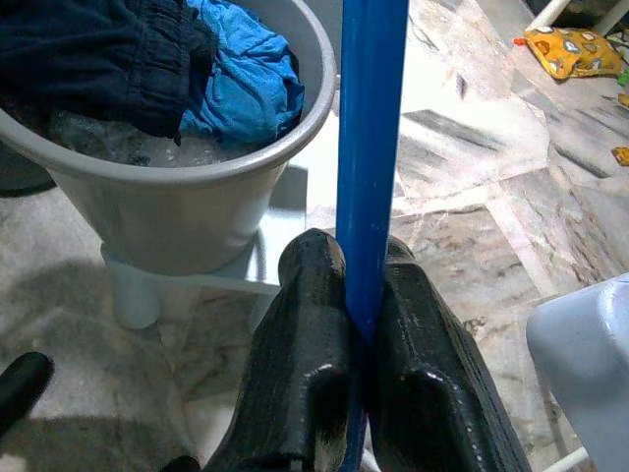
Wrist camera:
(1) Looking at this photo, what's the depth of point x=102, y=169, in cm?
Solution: 26.7 cm from the camera.
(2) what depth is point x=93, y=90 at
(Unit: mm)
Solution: It's about 297 mm away.
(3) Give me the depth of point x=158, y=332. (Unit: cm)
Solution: 77.7 cm.
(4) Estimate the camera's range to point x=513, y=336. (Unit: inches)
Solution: Around 37.9 in.
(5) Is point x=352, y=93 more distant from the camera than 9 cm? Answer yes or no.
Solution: no
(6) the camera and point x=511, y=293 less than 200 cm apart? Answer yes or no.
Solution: yes
